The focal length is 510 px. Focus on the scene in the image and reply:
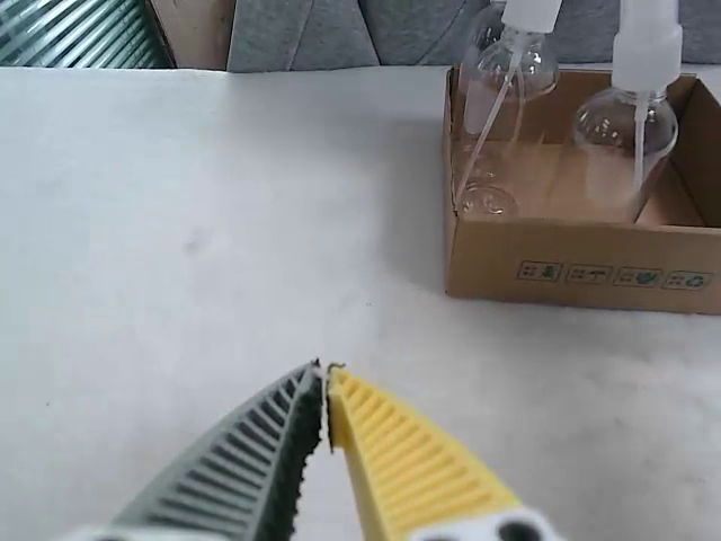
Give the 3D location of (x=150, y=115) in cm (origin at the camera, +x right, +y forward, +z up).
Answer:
(-16.4, 39.8, 12.2)

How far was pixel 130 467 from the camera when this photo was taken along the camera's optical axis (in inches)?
8.12

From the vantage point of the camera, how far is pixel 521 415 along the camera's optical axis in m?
0.220

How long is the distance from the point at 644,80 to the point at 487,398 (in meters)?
0.140

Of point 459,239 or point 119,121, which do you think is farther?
point 119,121

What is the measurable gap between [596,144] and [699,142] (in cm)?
14.8

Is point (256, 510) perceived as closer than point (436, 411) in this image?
Yes

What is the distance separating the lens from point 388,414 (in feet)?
0.356

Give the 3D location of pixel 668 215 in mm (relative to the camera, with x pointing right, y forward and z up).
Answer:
(181, 301, 33)

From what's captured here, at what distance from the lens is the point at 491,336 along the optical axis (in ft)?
0.816

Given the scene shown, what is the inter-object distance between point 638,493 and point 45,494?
230mm

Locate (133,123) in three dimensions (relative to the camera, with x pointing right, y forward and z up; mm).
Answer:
(-174, 391, 113)

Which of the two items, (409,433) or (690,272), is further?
(690,272)

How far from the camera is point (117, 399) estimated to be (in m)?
0.227

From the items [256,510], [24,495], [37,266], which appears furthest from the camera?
[37,266]

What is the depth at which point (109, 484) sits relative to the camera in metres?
0.202

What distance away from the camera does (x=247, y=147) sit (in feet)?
1.202

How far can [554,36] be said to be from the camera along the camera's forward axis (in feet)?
1.347

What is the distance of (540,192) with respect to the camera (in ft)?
1.050

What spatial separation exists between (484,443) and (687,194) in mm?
214

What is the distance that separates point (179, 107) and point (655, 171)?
1.125 feet

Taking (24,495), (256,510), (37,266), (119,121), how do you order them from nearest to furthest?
(256,510)
(24,495)
(37,266)
(119,121)

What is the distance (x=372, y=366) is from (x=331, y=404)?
0.399 ft
